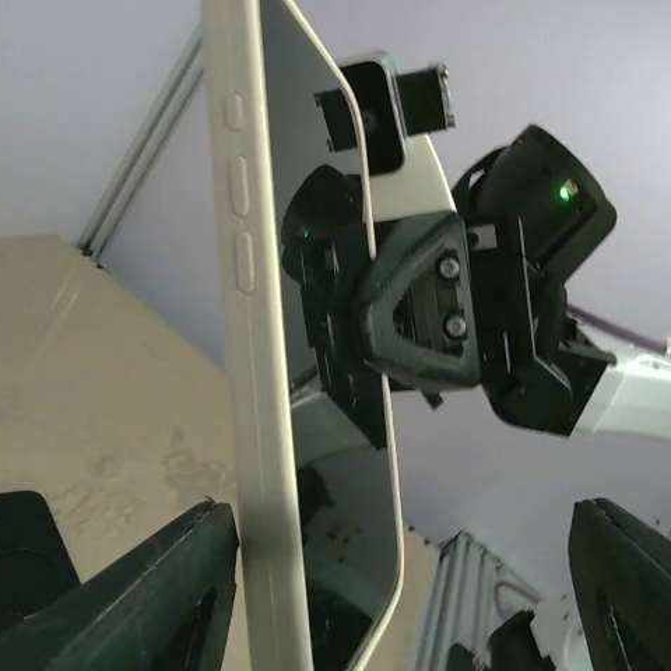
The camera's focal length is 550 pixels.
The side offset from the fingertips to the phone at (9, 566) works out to 281mm left.
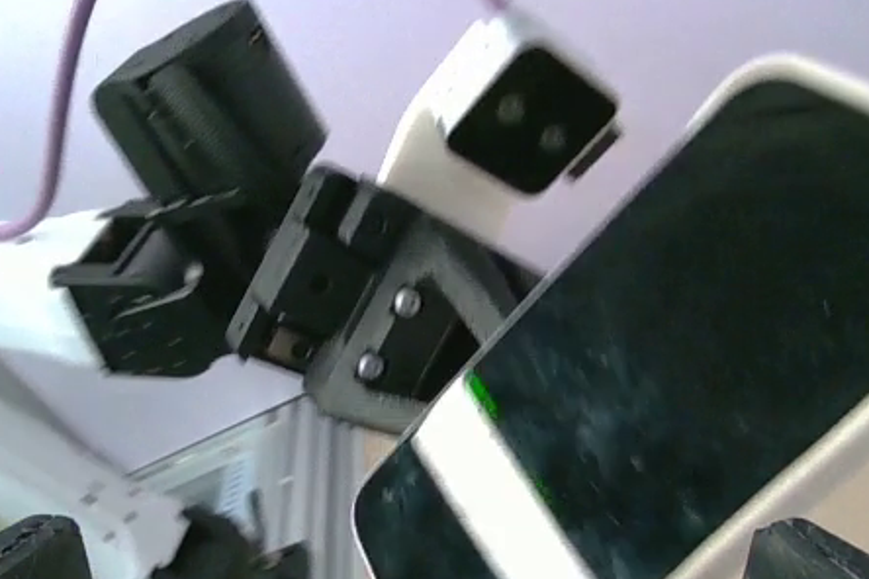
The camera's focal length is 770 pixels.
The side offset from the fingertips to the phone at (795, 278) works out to 68mm right.
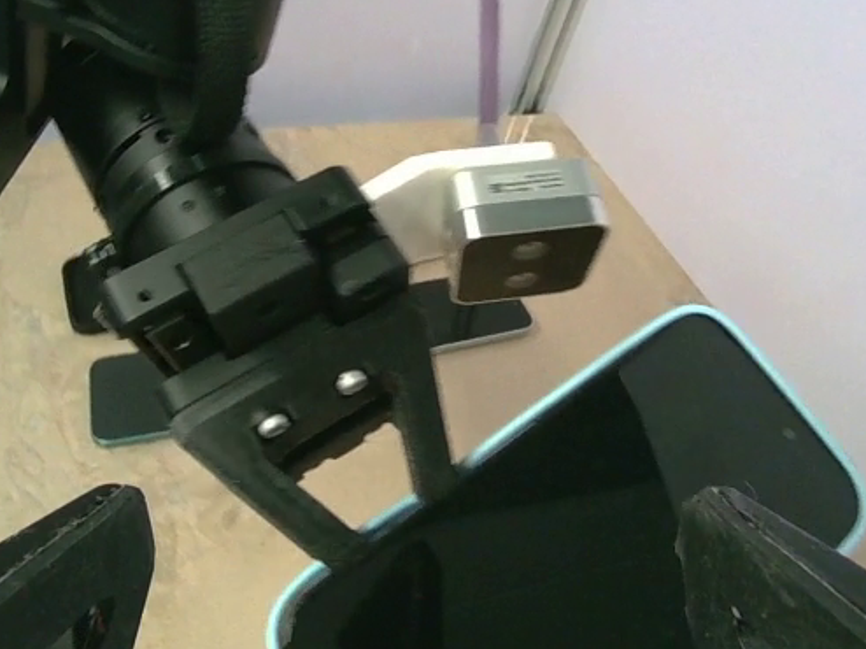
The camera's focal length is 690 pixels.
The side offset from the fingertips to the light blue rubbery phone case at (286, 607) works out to 29mm left.
